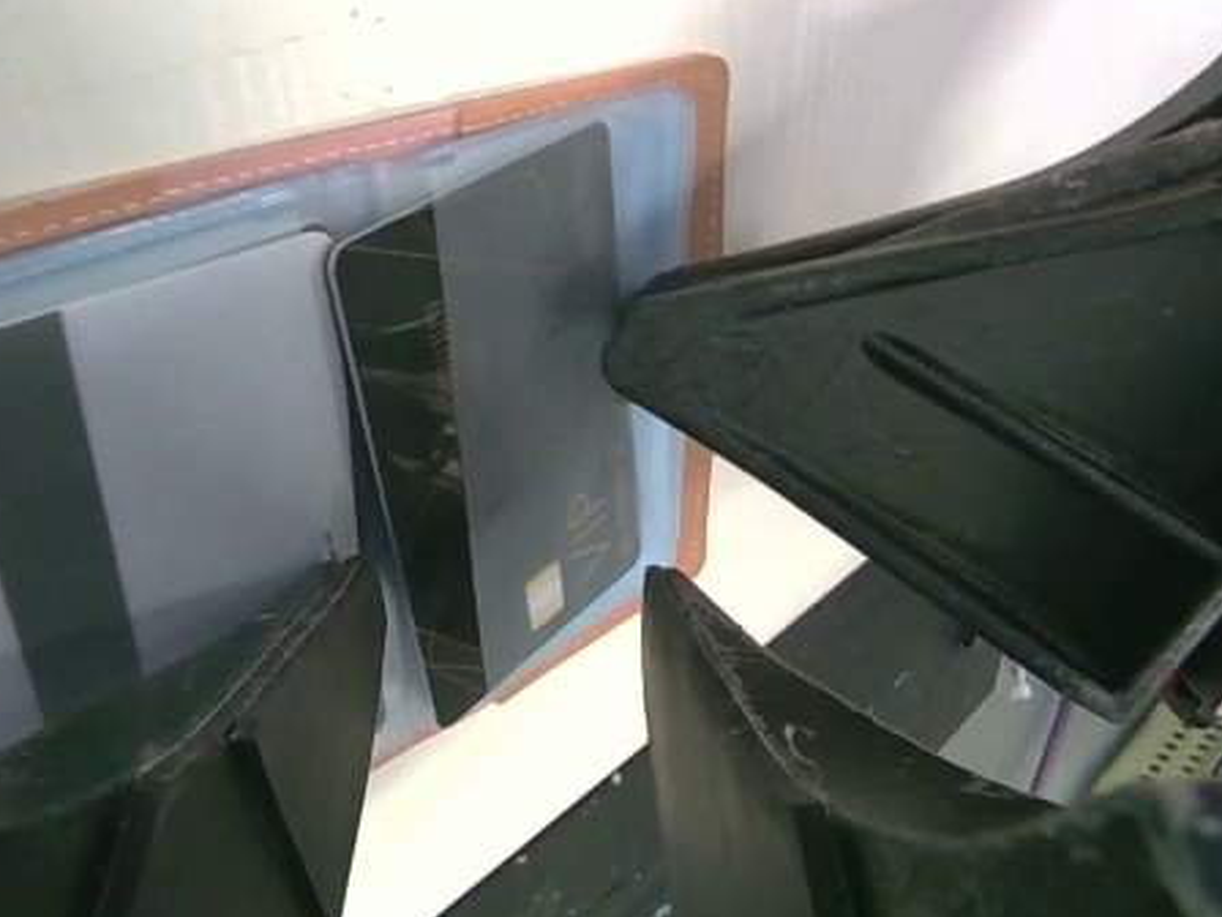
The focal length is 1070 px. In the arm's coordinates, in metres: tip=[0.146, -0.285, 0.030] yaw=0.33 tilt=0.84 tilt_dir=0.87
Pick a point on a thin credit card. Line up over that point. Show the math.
Thin credit card: at (478, 301)
Going straight down, the gripper lands at: (428, 530)
Gap right in the image ~ 0.011 m
Gap up in the image ~ 0.033 m
Image right, in the arm's axes = (cos(yaw), sin(yaw)) = (cos(0.33), sin(0.33)) = (0.946, 0.324)
Image up, in the arm's axes = (-sin(yaw), cos(yaw)) = (-0.324, 0.946)
Move = gap right * image right + gap up * image up = 0.011 * (0.946, 0.324) + 0.033 * (-0.324, 0.946) = (0.000, 0.035) m
Goal = tip + move = (0.146, -0.285) + (0.000, 0.035) = (0.146, -0.250) m
Distance to move = sqrt(0.000**2 + 0.035**2) = 0.035 m
Already lined up (within 0.02 m)? 0.035 >= 0.02, so no
